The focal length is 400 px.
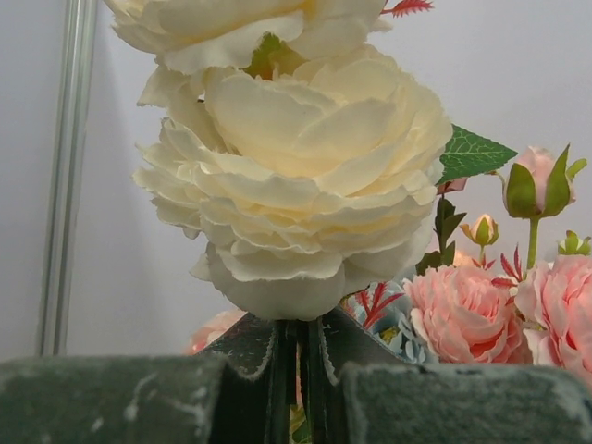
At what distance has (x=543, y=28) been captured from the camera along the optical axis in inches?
16.43

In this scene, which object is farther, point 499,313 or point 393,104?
point 499,313

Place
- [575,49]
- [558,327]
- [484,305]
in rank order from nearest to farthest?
[558,327] < [484,305] < [575,49]

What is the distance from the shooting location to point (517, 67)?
1.398ft

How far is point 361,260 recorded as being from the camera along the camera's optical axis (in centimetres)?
8.5

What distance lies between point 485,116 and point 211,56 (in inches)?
17.10

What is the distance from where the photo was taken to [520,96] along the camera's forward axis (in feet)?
1.39

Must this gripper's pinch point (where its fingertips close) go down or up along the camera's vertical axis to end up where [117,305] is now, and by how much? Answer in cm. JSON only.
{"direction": "down", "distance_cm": 11.3}

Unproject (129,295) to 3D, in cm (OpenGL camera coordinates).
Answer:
(-26.3, -11.6, -64.2)

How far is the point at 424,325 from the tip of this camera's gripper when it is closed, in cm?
6.2

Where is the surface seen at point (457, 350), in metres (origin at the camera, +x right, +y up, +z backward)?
(0.066, -0.053, -0.160)

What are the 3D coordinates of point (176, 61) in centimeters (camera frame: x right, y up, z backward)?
(-2.4, 3.2, -8.1)

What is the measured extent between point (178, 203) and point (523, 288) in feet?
0.46

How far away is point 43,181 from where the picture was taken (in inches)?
26.46

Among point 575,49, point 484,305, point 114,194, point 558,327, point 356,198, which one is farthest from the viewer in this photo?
point 114,194

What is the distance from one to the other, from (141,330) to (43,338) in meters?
0.19

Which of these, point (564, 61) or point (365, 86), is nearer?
point (365, 86)

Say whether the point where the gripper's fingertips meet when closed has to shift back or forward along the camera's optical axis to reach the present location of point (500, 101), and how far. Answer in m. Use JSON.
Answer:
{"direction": "forward", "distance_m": 0.282}

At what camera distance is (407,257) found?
87mm

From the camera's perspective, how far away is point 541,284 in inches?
5.96

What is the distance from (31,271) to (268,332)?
0.71 m

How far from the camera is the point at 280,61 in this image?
3.27 inches

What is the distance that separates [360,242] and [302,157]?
0.067 feet

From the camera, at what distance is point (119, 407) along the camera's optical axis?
31 millimetres

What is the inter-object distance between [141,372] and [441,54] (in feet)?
1.68

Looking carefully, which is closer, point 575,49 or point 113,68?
point 575,49

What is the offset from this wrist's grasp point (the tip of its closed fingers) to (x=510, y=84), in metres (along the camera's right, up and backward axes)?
(0.233, 0.173, -0.279)
